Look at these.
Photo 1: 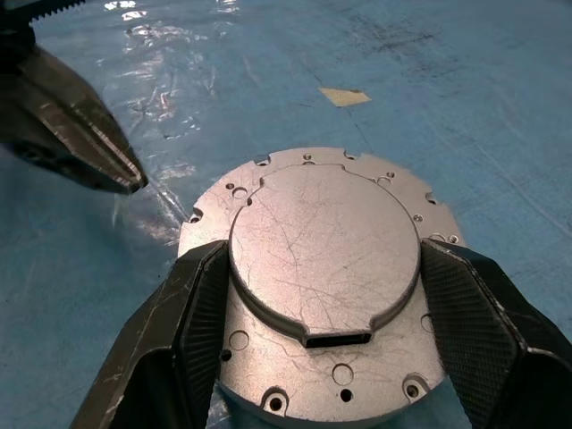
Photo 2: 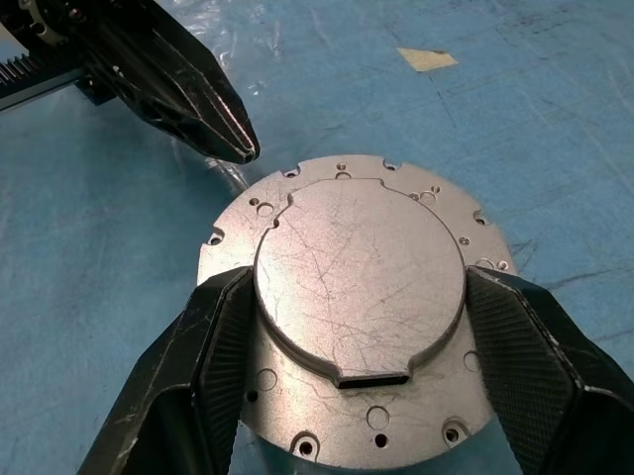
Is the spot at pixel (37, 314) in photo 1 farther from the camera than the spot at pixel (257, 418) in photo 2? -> yes
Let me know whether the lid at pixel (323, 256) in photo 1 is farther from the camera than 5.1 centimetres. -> yes
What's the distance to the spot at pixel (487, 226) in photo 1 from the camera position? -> 14.1 centimetres
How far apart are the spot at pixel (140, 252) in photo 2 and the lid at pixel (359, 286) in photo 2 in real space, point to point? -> 10.2 centimetres
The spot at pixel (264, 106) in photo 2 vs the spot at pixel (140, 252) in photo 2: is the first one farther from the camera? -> yes
